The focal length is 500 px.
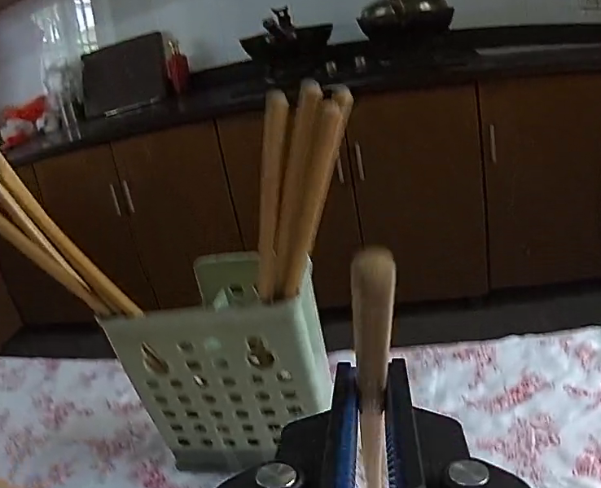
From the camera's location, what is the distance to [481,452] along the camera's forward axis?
309 millimetres

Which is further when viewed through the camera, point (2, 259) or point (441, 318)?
point (2, 259)

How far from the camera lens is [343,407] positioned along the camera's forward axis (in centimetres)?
10.1

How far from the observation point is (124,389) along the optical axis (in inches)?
18.08

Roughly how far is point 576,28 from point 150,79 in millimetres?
1704

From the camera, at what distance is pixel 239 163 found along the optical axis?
58.15 inches

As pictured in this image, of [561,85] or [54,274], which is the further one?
[561,85]

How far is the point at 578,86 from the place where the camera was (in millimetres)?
1192

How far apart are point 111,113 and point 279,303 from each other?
1.98 m

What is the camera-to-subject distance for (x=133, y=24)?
76.27 inches

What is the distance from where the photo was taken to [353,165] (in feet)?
4.66

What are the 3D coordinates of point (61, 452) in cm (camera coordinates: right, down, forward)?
(-21.7, 18.0, 38.3)

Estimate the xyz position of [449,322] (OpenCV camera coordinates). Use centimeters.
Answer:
(46.2, 24.6, 151.5)

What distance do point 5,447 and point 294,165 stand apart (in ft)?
1.34

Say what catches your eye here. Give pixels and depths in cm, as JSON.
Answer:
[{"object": "holder", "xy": [218, 382], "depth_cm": 30.2}]

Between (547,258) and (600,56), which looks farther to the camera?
(547,258)

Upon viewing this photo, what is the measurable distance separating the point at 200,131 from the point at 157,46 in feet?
2.34

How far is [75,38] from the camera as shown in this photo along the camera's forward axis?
2.01 meters
